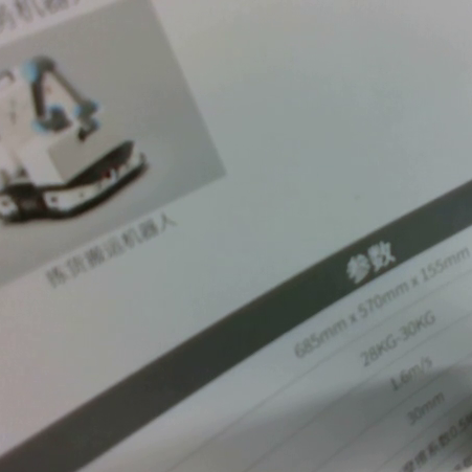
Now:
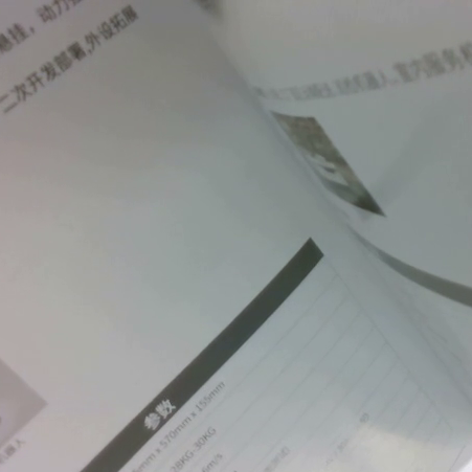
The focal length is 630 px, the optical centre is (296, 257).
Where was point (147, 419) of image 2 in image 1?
[352, 261]
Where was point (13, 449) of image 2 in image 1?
[153, 229]
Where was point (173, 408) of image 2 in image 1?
[391, 260]
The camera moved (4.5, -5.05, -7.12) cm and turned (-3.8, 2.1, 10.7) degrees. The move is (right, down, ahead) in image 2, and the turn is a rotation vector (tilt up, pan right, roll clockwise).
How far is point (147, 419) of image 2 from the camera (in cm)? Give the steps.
In image 1: (352, 261)
Lens distortion: small
With the camera's turn undone = (352, 261) rotated by (3.8, -2.1, -10.7) degrees = (325, 211)
Parallax in y = 211 - 419 = -208 px
Pixels from centre = 211 - 257 = -46 px
Depth = (focal length * move down - pixels from centre * move ahead) / parallax = (630 * (-5.05) - (-46) * (-7.12)) / (-208) = (-3181.5 - 327.52) / (-208) = -3509.02 / (-208) = 16.9 cm
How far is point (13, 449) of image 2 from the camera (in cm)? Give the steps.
In image 1: (153, 229)
Lens distortion: small
With the camera's turn undone = (153, 229) rotated by (3.8, -2.1, -10.7) degrees = (121, 216)
Parallax in y = 216 - 449 = -233 px
Pixels from centre = 216 - 257 = -41 px
Depth = (focal length * move down - pixels from centre * move ahead) / parallax = (630 * (-5.05) - (-41) * (-7.12)) / (-233) = (-3181.5 - 291.92) / (-233) = -3473.42 / (-233) = 14.9 cm
